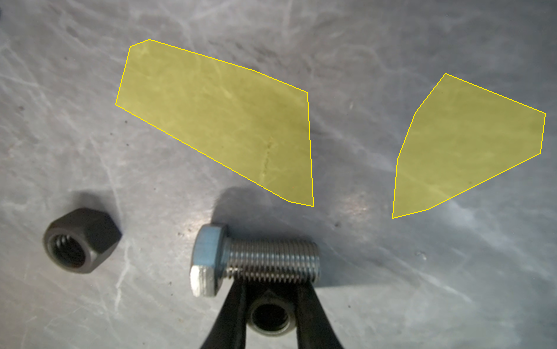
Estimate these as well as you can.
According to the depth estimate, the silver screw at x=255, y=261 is 8.1 centimeters from the camera.
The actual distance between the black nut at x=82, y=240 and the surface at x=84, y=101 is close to 5.5 centimeters.
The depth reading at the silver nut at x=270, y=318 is 9.2 centimeters.
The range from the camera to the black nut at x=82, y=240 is 8.2 centimeters.
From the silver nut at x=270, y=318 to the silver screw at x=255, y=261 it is 3.2 centimeters.
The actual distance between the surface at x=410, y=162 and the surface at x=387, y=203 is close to 1.8 centimeters.
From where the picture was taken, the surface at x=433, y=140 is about 7.5 centimeters away.
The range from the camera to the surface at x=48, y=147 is 8.3 centimeters.
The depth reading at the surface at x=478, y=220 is 8.5 centimeters.
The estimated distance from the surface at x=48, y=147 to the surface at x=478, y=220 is 18.6 centimeters.
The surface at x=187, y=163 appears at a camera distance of 8.3 centimeters.
